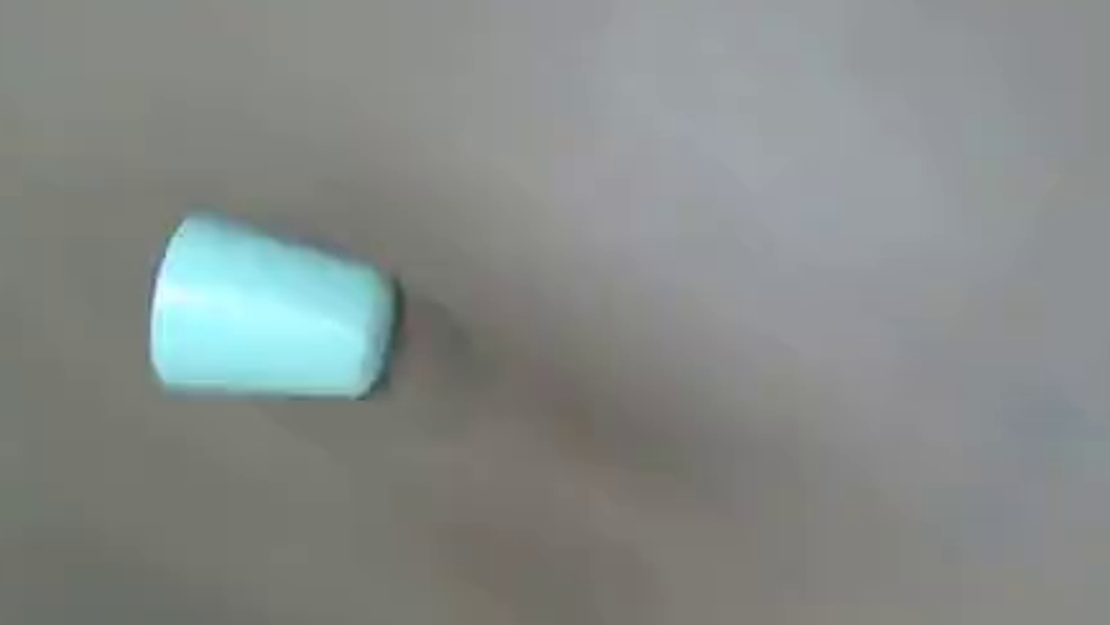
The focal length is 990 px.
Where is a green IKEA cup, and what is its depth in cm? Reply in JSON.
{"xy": [274, 315], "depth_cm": 40.7}
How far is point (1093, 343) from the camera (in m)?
0.46
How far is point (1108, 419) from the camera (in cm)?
46.1
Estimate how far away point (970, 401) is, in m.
0.46
